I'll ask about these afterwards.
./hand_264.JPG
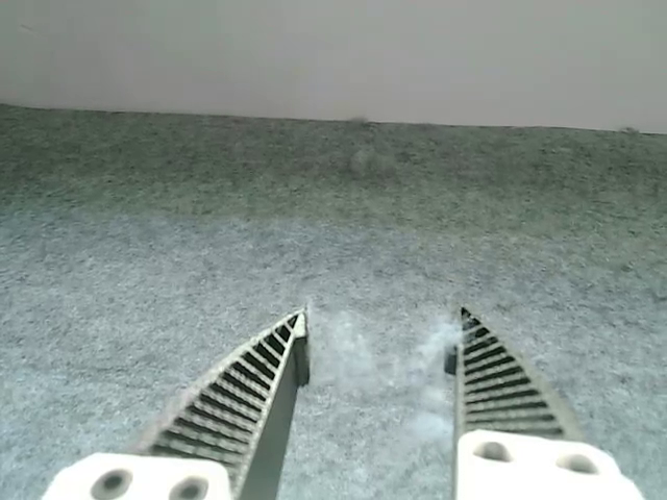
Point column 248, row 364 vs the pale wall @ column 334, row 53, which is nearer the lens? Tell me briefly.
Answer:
Point column 248, row 364, by the look of it.
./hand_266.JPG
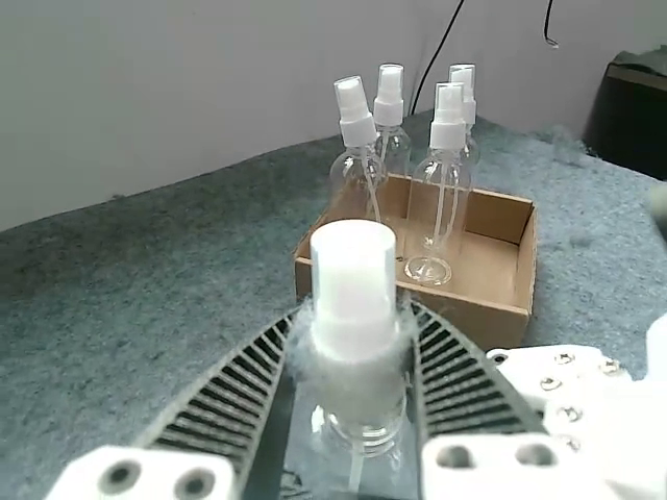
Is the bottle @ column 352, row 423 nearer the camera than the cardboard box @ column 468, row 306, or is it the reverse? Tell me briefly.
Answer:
The bottle, it seems.
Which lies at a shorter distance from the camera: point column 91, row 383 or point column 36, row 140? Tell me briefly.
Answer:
Point column 91, row 383.
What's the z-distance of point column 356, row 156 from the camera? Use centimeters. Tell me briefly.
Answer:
Close to 31.1 cm.
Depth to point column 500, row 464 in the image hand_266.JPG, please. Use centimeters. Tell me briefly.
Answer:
Depth: 7.5 cm.
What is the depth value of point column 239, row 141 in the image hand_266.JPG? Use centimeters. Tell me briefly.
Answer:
Estimated at 51.5 cm.
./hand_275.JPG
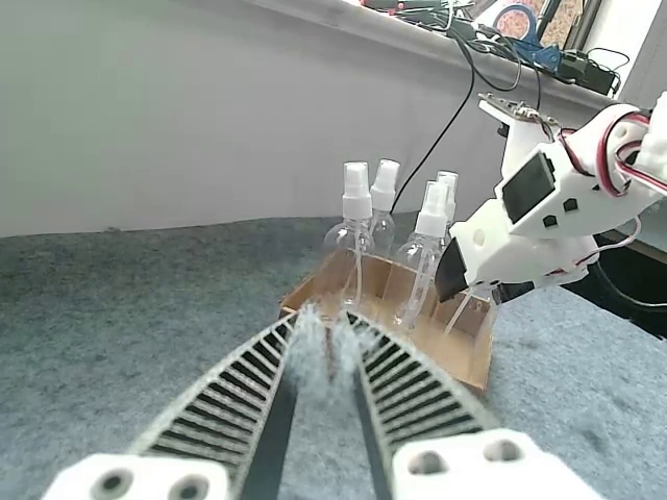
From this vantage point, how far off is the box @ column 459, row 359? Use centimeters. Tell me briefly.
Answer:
40.9 cm or so.
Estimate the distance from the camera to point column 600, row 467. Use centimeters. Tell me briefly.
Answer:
Somewhere near 32.8 cm.
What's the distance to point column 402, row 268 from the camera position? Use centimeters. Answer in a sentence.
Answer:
Its depth is about 37.3 cm.
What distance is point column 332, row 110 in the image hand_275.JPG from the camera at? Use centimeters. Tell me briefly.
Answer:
57.5 cm from the camera.
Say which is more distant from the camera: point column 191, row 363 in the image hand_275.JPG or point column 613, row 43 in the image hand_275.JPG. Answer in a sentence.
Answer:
That's point column 613, row 43 in the image hand_275.JPG.
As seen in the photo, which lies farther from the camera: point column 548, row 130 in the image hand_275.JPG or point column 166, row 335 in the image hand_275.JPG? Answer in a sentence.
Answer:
I think point column 166, row 335 in the image hand_275.JPG.
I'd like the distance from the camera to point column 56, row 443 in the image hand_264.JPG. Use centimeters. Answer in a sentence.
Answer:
It's about 21.6 cm away.
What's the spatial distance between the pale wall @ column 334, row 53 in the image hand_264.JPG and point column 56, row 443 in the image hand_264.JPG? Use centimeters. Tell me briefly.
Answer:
Looks like 35.5 cm.
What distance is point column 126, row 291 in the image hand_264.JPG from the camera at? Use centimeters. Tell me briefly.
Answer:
28.8 cm from the camera.
